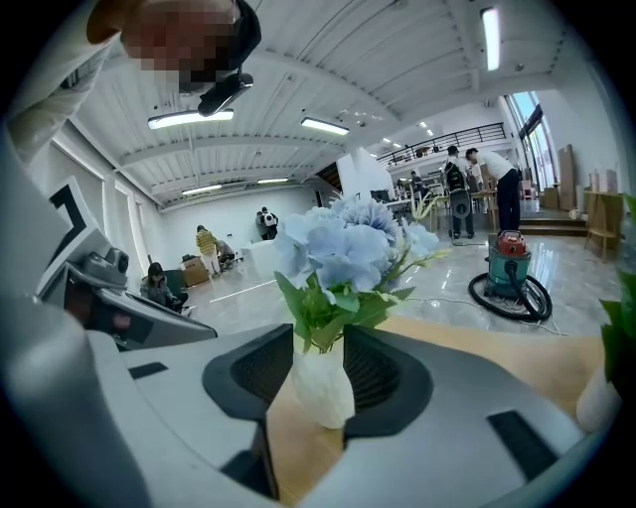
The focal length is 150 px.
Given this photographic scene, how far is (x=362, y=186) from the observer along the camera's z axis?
425.2 cm

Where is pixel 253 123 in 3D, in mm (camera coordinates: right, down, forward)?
(-1189, -2427, 2198)

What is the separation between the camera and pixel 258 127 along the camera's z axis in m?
2.37

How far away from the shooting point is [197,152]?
237.1cm

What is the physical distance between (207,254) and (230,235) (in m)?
1.75

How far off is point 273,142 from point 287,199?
3.14 meters

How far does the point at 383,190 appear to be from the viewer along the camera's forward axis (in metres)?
4.79

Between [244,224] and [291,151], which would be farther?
[244,224]

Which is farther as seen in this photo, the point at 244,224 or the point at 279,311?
the point at 244,224

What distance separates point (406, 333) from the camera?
0.31m

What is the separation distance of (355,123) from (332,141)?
942 mm

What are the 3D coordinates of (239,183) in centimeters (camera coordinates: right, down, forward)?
(-264.9, -237.0, 458.6)

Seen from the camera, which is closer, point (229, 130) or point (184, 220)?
point (229, 130)

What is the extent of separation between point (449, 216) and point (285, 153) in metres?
4.41

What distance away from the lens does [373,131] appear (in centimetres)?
320.6

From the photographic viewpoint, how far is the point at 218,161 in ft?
10.09

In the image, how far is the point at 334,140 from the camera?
3.60 metres

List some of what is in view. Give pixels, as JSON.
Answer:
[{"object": "vacuum cleaner", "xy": [509, 269]}, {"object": "vase", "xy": [320, 388]}]
